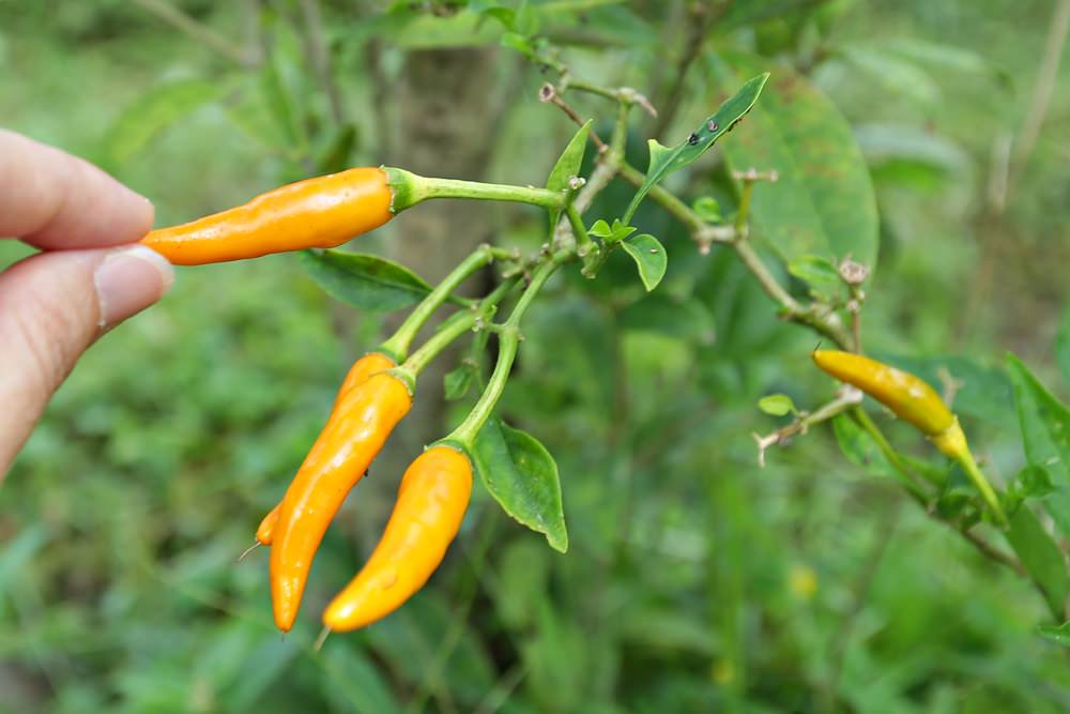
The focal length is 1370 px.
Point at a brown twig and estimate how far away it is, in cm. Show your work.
Position in the image: (808, 421)
Endpoints: (758, 450), (859, 391)
Size in pixels = √((859 - 758)² + (450 - 391)²) = 117 px
True size ≈ 2.2 cm
Distance from the camera = focal length × true size / size in pixels = 1370 × 2.2 / 117 = 25.8 cm
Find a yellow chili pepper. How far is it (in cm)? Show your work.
Position in the image: (331, 482)
Endpoints: (275, 623), (386, 373)
Size in pixels = √((386 - 275)² + (623 - 373)²) = 274 px
True size ≈ 4.3 cm
Distance from the camera = focal length × true size / size in pixels = 1370 × 4.3 / 274 = 21.5 cm
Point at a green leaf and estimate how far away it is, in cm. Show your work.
Position in the image: (803, 170)
Endpoints: (747, 57), (869, 267)
Size in pixels = √((869 - 747)² + (267 - 57)²) = 243 px
True size ≈ 5.0 cm
Distance from the camera = focal length × true size / size in pixels = 1370 × 5.0 / 243 = 28.2 cm
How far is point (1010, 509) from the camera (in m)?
0.243
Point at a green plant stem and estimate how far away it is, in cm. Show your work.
Position in the image: (504, 358)
Endpoints: (463, 445), (551, 257)
Size in pixels = √((551 - 463)² + (445 - 257)²) = 208 px
True size ≈ 3.4 cm
Distance from the camera = focal length × true size / size in pixels = 1370 × 3.4 / 208 = 22.4 cm
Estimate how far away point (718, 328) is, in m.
0.360
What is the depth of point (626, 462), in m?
0.388
